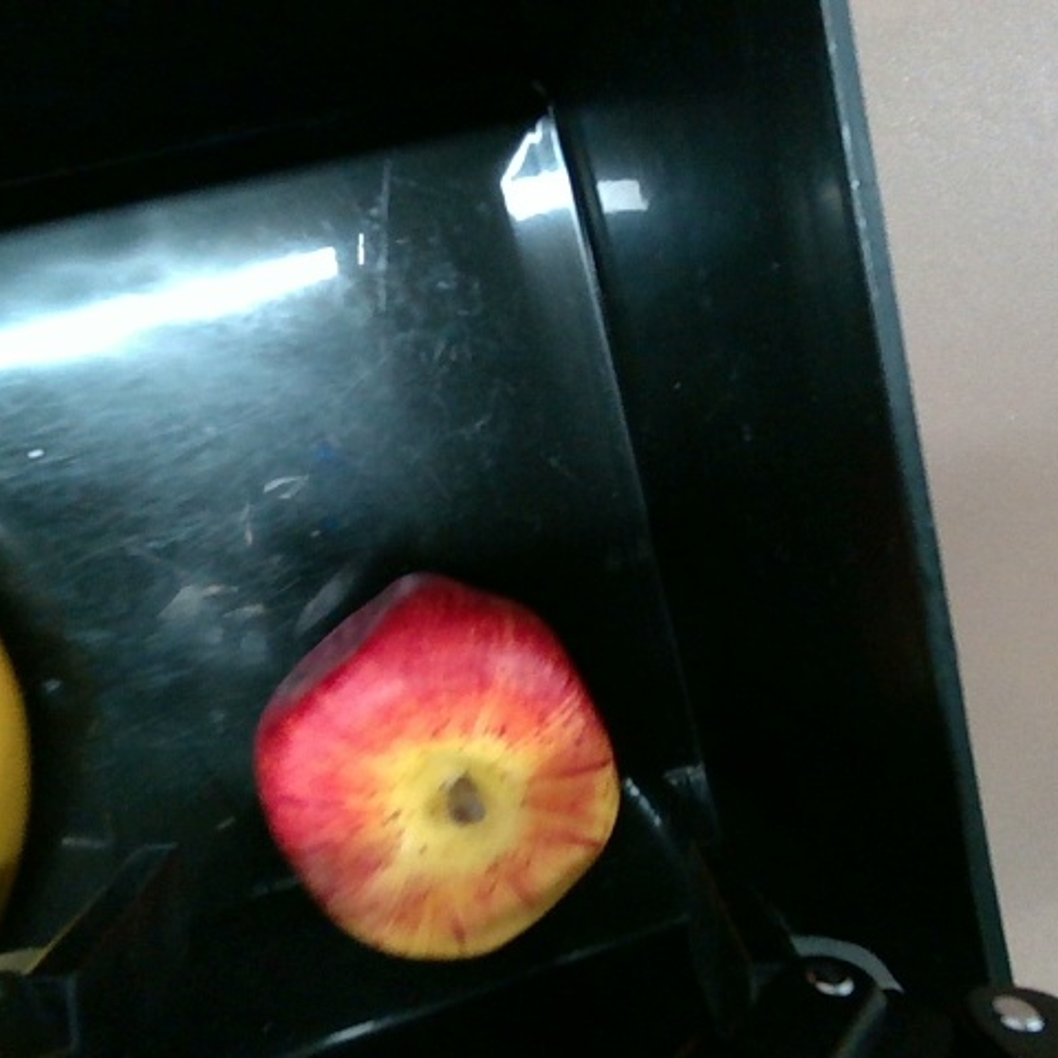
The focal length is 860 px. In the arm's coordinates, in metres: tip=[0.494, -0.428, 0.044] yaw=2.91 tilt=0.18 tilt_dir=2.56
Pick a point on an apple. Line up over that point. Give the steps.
Apple: pixel (437, 774)
Spot straight below the gripper: (442, 861)
Gap right in the picture ≈ -0.001 m
Gap up in the picture ≈ 0.023 m
Picture right, in the arm's axes = (cos(yaw), sin(yaw)) = (cos(2.91), sin(2.91)) = (-0.973, 0.230)
Picture up, in the arm's axes = (-sin(yaw), cos(yaw)) = (-0.230, -0.973)
Move = gap right × picture right + gap up × picture up = -0.001 × (-0.973, 0.230) + 0.023 × (-0.230, -0.973) = (-0.004, -0.023) m
New position = tip + move = (0.494, -0.428) + (-0.004, -0.023) = (0.490, -0.451) m
Length of the move = √((-0.004)² + (-0.023)²) = 0.023 m
Lined up already (within 0.02 m)? 0.023 ≥ 0.02, so no
